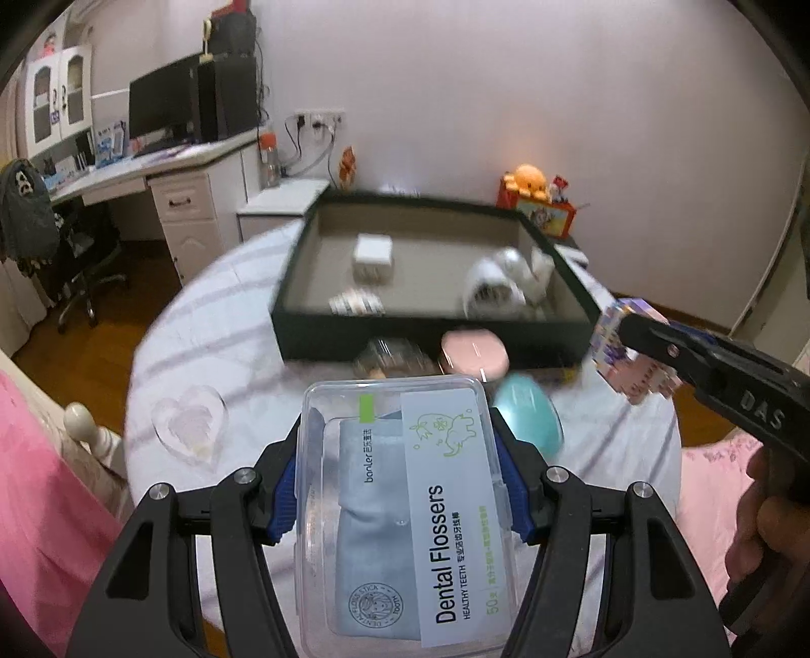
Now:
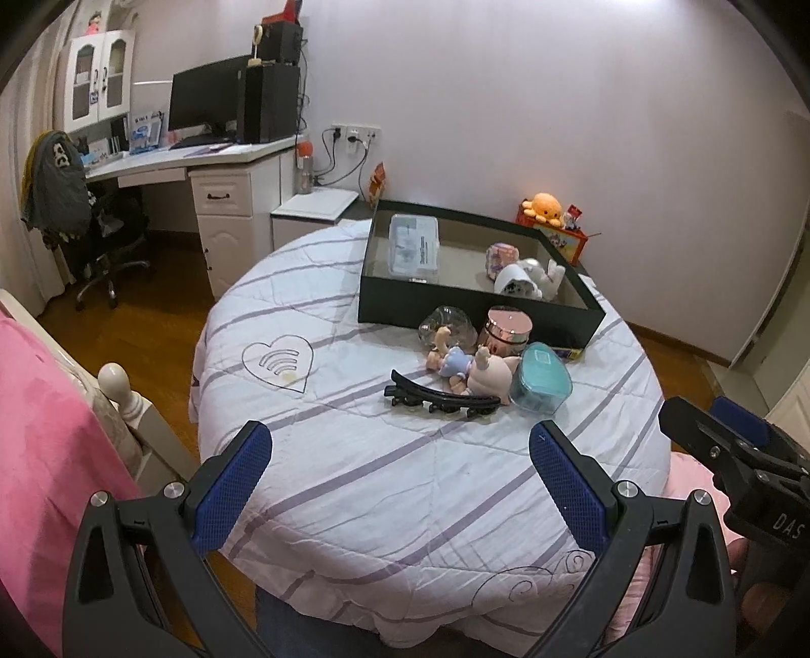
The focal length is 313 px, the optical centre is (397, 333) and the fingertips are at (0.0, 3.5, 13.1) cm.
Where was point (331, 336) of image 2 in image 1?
[248, 387]
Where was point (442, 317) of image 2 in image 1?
[376, 355]
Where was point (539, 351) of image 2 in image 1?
[519, 388]
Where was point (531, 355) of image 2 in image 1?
[508, 395]
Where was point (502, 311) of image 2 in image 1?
[464, 339]
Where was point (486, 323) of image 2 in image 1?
[441, 357]
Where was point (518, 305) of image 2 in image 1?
[488, 326]
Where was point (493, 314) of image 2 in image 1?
[450, 345]
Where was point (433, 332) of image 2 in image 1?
[367, 374]
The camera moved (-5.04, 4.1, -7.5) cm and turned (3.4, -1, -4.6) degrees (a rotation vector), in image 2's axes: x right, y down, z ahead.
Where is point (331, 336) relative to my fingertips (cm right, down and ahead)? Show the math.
In image 1: (248, 387)
Lens distortion: too large to triangulate
Depth ≈ 29.0 cm
Right of the camera = (x − centre x) × depth / focal length = (331 − 397) × 29.0 / 313 = -6.1 cm
Down from the camera = (y − centre y) × depth / focal length = (336 − 333) × 29.0 / 313 = 0.3 cm
Offset = (right, down, depth) − fingertips = (-6.1, 0.3, 29.0) − (0.0, 3.5, 13.1) = (-6.1, -3.2, 15.9) cm
If I closed now, would that point be between the fingertips? no
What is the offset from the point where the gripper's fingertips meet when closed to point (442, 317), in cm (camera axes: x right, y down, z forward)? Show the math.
In image 1: (376, 355)
Lens distortion: small
Corrected for the turn = (376, 355) rotated by (-3.4, 1, 4.6) degrees = (379, 372)
Disparity in x = 379 − 442 = -63 px
Pixels from centre = 379 − 397 = -18 px
Depth = (focal length × move right − pixels from centre × move ahead) / disparity = (313 × (-5.04) − (-18) × (-7.5)) / (-63) = (-1577.52 − 135) / (-63) = -1712.52 / (-63) = 27.2 cm
Right of the camera = (x − centre x) × depth / focal length = (442 − 397) × 27.2 / 313 = 3.9 cm
Down from the camera = (y − centre y) × depth / focal length = (317 − 333) × 27.2 / 313 = -1.4 cm
Offset = (right, down, depth) − fingertips = (3.9, -1.4, 27.2) − (0.0, 3.5, 13.1) = (3.9, -4.9, 14.1) cm
If I closed now, would that point be between the fingertips? no
